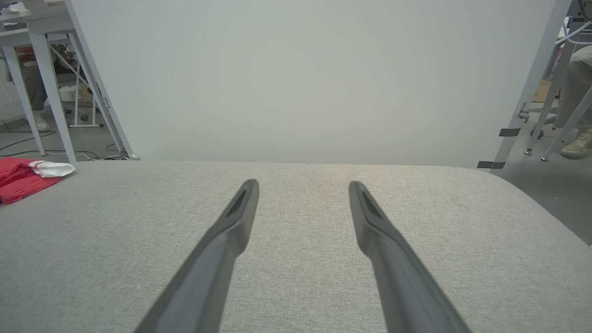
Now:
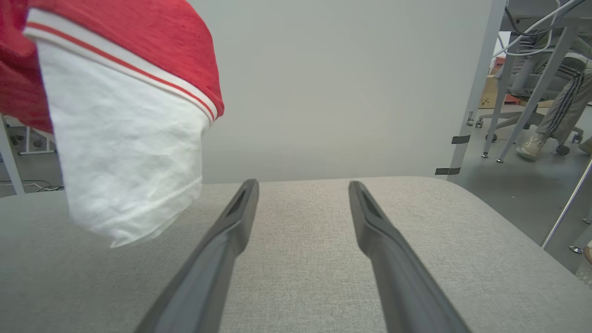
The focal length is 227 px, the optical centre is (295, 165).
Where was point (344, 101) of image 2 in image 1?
[387, 85]
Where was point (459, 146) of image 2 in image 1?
[507, 139]
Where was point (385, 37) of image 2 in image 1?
[437, 19]
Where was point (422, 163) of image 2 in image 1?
[462, 155]
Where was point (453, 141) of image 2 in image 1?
[501, 134]
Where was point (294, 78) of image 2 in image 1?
[337, 61]
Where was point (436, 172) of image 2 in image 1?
[479, 165]
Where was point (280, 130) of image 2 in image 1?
[319, 114]
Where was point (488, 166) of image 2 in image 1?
[531, 164]
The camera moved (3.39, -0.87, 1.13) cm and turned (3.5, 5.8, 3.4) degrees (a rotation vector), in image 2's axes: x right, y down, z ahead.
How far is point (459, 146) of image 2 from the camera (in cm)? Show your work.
Same point in image 1: (507, 139)
Lens distortion: too large to triangulate
Depth ≈ 59.4 cm
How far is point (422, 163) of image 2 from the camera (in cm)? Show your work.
Same point in image 1: (462, 155)
Lens distortion: small
Corrected for the turn = (462, 155) rotated by (-3.5, -5.8, -3.4) degrees = (428, 160)
Disparity in x = 428 - 422 = 6 px, too small to triangulate
Depth ≈ 62.4 cm
